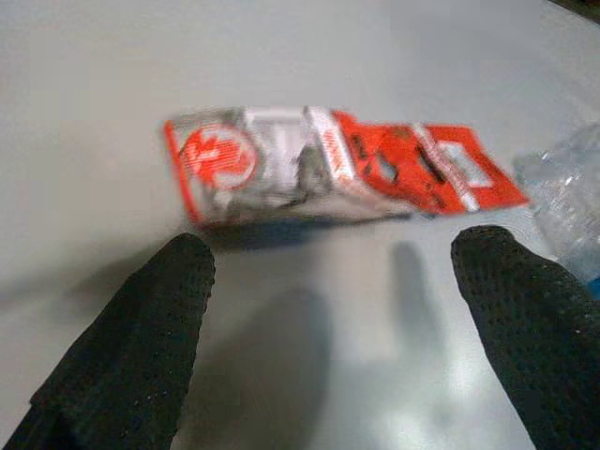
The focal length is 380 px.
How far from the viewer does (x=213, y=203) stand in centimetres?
12.6

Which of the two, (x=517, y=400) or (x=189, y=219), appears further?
(x=189, y=219)

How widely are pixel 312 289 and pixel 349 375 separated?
1.14 inches

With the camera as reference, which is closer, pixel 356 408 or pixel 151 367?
pixel 151 367

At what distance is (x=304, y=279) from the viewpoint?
0.418 ft

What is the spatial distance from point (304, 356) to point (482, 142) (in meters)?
0.165

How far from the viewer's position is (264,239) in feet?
0.423

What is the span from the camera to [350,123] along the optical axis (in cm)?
17.2

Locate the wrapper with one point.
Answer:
(328,169)

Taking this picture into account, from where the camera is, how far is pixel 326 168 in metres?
0.150

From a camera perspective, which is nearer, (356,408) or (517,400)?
(517,400)

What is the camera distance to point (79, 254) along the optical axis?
10.8 centimetres

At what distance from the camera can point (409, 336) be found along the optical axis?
133mm

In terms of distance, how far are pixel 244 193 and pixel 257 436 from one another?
0.074 m

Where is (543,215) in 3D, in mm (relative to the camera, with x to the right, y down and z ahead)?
(119, -4, 188)

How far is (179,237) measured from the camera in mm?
93

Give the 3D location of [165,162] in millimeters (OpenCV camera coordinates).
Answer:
(-47, -21, 133)

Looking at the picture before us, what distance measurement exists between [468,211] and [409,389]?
8.9 centimetres
